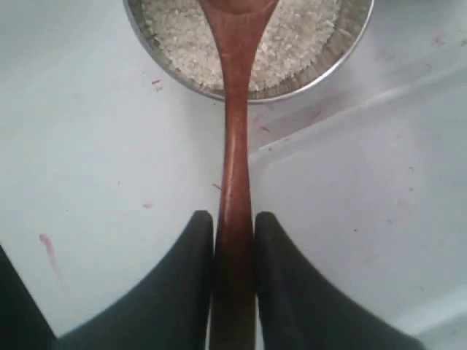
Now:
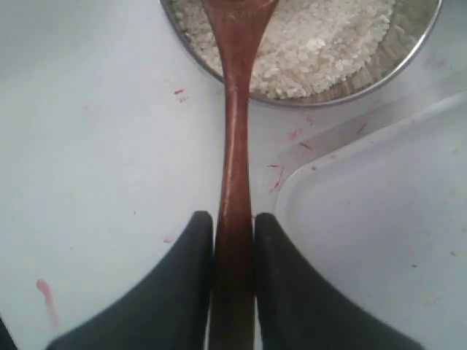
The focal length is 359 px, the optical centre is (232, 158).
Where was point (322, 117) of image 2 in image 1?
[280, 105]
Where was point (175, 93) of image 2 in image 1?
[152, 83]
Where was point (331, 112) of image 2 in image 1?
[289, 100]
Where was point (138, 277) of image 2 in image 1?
[122, 235]
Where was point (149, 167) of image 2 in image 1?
[131, 145]
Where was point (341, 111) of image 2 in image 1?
[297, 100]
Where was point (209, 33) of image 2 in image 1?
[176, 37]
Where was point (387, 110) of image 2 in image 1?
[338, 99]
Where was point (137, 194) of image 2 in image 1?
[121, 167]
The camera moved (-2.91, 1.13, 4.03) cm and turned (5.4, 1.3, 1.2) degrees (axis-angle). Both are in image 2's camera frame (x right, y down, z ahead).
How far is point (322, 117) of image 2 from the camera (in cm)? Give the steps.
Match in image 1: (280, 105)
Lens distortion: small
Without the rotation = (280, 105) rotated by (-5.4, -1.3, -1.2) degrees = (271, 138)
Shift in x = 271 - 322 = -51 px
Pixels from centre = 271 - 232 = 39 px
Depth = (focal length × move right - pixels from centre × move ahead) / shift = (359 × (-2.91) - 39 × 4.03) / (-51) = (-1044.69 - 157.17) / (-51) = -1201.86 / (-51) = 23.6 cm
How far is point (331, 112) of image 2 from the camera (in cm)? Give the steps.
Match in image 1: (289, 100)
Lens distortion: small
Without the rotation = (289, 100) rotated by (-5.4, -1.3, -1.2) degrees = (279, 133)
Shift in x = 279 - 331 = -52 px
Pixels from centre = 279 - 232 = 47 px
Depth = (focal length × move right - pixels from centre × move ahead) / shift = (359 × (-2.91) - 47 × 4.03) / (-52) = (-1044.69 - 189.41) / (-52) = -1234.1 / (-52) = 23.7 cm
